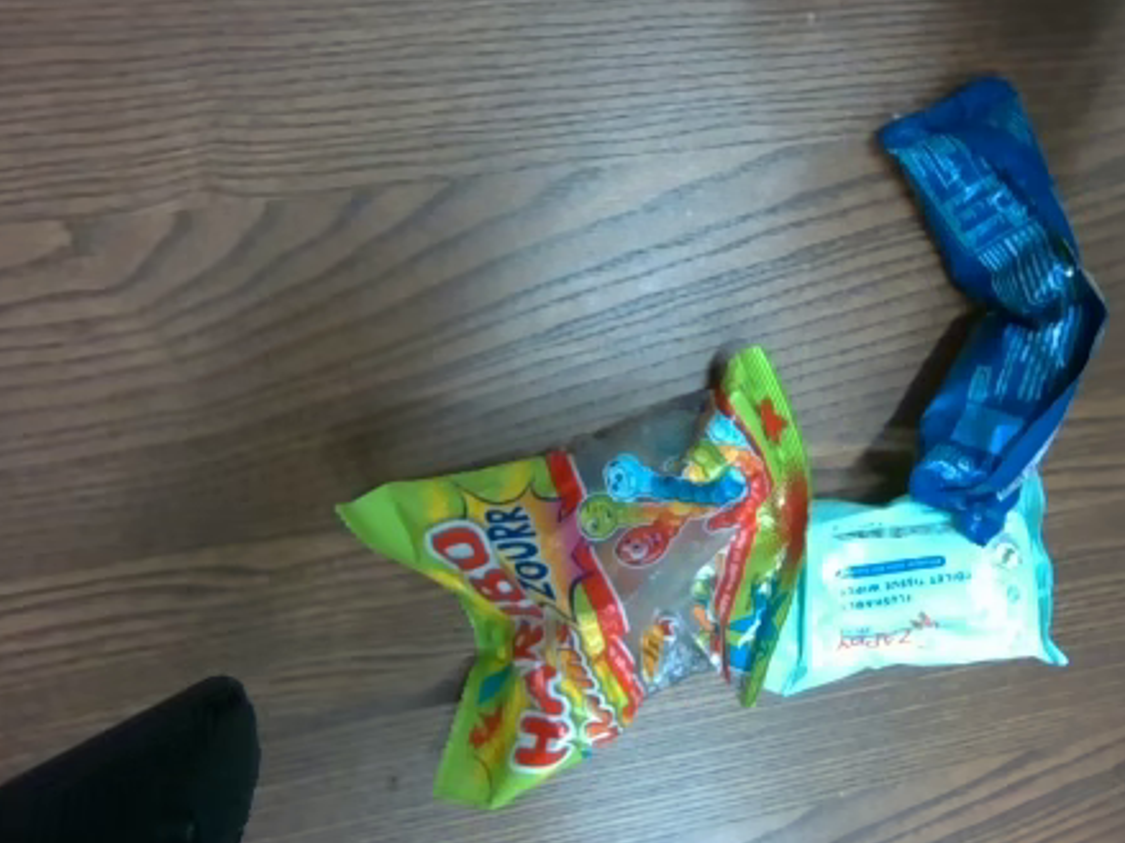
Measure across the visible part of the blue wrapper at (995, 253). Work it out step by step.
Actual size ≈ 16.8 cm
Edge pixels: (980, 80), (1017, 501)
Size in the image = √((1017 − 980)² + (501 − 80)²) = 423 px
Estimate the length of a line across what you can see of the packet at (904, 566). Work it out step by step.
Actual size ≈ 6.6 cm
Edge pixels: (898, 501), (915, 664)
Size in the image = √((915 − 898)² + (664 − 501)²) = 164 px
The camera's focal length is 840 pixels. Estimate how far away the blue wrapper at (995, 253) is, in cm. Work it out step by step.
Distance = focal length × actual size / size in the image = 840 × 16.8 / 423 = 33.4 cm
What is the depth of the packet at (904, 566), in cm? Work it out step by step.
Distance = focal length × actual size / size in the image = 840 × 6.6 / 164 = 33.8 cm
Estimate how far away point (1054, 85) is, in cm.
35.0
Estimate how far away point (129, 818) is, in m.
0.076
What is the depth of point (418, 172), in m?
0.306
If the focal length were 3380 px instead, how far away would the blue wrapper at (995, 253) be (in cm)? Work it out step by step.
Distance = focal length × actual size / size in the image = 3380 × 16.8 / 423 = 134.2 cm
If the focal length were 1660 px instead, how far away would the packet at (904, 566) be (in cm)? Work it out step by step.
Distance = focal length × actual size / size in the image = 1660 × 6.6 / 164 = 66.8 cm
